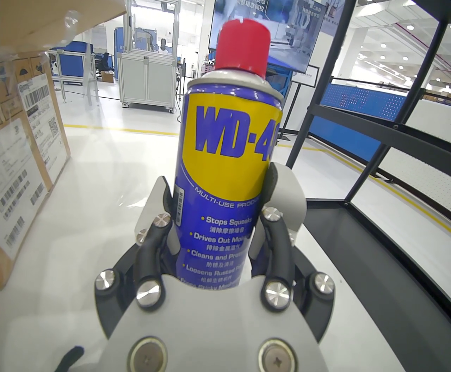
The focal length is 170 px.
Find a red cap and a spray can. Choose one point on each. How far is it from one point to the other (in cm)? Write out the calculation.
Red cap: pixel (243, 43), depth ≈ 8.5 cm
Spray can: pixel (232, 110), depth ≈ 8.0 cm
Offset across the image ≈ 3.9 cm
Depth offset = 8.5 - 8.0 = 0.5 cm
Straight-line distance = √(offset across the image² + depth offset²) = √(3.9² + 0.5²) = 3.9 cm
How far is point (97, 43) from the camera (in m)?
4.030
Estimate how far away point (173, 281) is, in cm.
6.1
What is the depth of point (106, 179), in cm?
26.0
